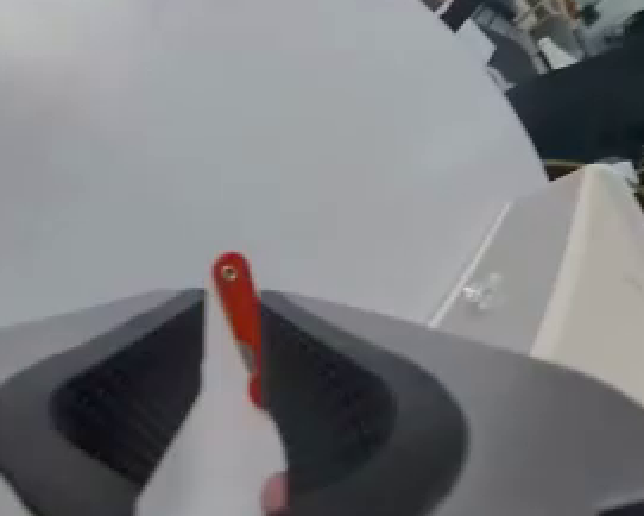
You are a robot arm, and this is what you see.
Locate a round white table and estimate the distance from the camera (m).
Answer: (148, 89), 0.135 metres
